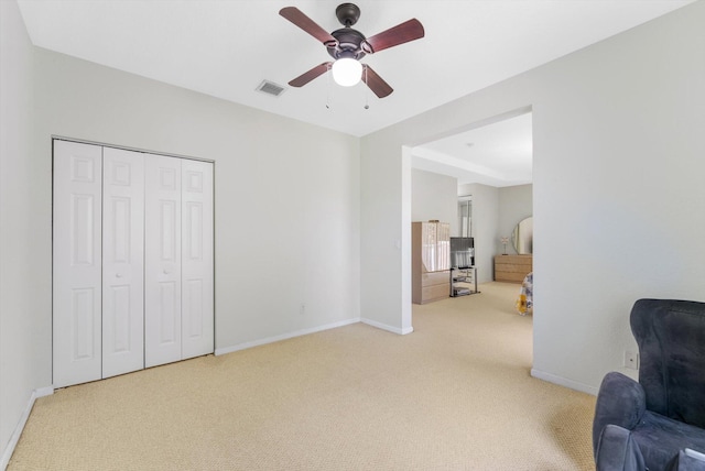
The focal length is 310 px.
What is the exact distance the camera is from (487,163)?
22.0 ft

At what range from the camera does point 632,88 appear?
2.29 m

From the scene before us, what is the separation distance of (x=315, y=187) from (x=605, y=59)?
316cm

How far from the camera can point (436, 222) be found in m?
6.50

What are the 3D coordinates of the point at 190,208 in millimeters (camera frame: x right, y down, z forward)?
(-1718, -285, 3275)

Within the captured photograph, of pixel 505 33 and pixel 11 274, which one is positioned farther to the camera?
pixel 505 33

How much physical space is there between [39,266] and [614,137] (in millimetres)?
4639

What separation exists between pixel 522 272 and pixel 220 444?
328 inches

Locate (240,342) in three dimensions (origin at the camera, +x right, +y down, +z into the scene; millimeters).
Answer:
(-1282, 1232, 3553)

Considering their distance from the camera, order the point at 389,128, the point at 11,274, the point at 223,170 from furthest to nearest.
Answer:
1. the point at 389,128
2. the point at 223,170
3. the point at 11,274

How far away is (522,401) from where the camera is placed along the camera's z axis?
2387 mm

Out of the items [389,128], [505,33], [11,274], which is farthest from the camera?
[389,128]

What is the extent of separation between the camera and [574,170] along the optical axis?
259cm

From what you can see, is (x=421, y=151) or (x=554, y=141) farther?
(x=421, y=151)

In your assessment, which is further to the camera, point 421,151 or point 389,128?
point 421,151

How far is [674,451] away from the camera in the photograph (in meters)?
1.32

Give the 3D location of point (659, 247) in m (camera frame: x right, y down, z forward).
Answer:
(2.15, 0.08, 2.17)

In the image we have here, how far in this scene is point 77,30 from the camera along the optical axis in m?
2.33

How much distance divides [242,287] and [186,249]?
2.43 feet

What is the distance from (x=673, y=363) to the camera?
167 cm

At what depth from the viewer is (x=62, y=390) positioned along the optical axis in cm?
258

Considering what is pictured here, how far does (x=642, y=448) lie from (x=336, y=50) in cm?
268

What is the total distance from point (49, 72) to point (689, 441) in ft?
15.6
